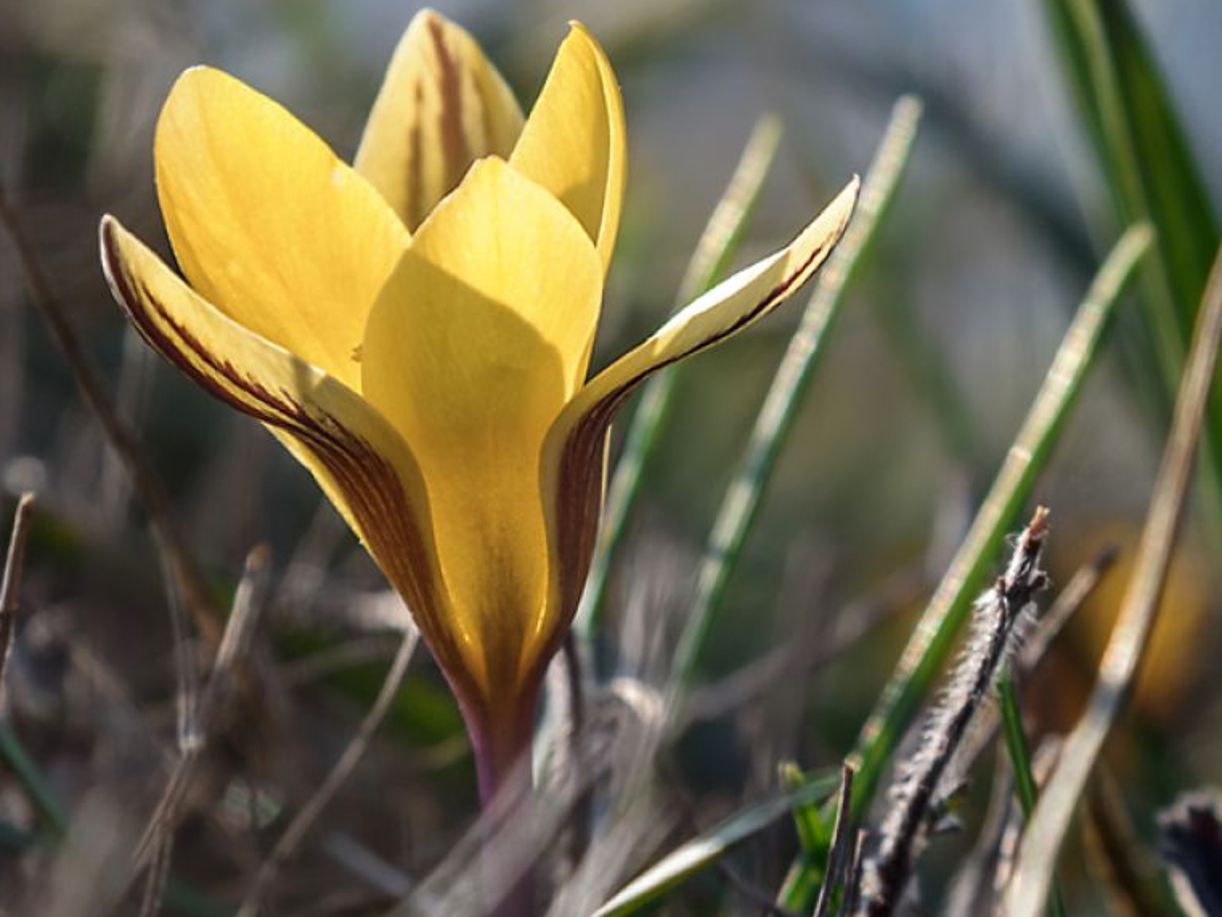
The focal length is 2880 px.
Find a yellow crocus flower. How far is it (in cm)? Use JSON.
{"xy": [426, 328], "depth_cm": 17.3}
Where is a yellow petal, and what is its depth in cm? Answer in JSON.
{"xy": [485, 397], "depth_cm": 17.6}
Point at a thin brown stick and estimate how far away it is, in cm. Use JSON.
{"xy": [903, 856], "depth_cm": 18.1}
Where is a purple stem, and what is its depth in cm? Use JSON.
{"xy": [503, 823], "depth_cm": 19.0}
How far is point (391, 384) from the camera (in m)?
0.176
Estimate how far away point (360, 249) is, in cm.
17.8
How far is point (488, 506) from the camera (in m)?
0.181
